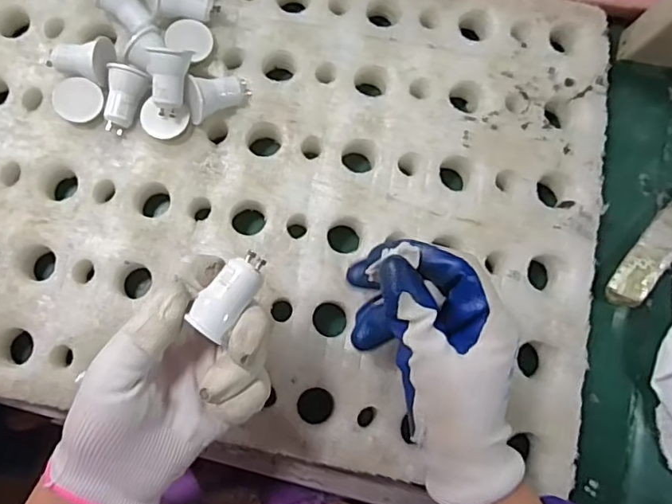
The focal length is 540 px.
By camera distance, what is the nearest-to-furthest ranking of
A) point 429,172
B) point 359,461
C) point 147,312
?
point 147,312
point 359,461
point 429,172

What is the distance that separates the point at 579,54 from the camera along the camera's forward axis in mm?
431

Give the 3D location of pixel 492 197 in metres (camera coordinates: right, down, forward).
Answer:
(0.109, -0.041, 0.405)

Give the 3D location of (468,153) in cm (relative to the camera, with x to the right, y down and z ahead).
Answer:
(9.3, -7.3, 40.9)

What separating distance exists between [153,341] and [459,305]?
0.544 feet

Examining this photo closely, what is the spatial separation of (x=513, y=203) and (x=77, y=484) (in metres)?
0.332

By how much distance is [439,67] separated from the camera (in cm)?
41.6

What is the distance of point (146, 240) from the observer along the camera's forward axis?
370 millimetres

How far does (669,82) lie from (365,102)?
0.252m

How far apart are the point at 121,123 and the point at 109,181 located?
4.4cm

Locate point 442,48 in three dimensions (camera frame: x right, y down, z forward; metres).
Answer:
(0.077, -0.156, 0.419)

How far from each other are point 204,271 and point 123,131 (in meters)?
0.173

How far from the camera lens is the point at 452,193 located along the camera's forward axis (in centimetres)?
40.1

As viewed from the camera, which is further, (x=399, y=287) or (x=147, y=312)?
(x=399, y=287)

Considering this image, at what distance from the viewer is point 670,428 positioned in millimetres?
425

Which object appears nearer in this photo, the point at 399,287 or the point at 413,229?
the point at 399,287

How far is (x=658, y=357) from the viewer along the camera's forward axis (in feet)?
1.416

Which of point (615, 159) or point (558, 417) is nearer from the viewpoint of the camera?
point (558, 417)

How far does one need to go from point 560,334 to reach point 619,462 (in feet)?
0.355

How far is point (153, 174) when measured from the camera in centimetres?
37.9

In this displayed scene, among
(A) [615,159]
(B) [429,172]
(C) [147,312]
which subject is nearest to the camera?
(C) [147,312]

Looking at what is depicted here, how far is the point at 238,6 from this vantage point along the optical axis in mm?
412

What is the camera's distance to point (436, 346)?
0.989 feet
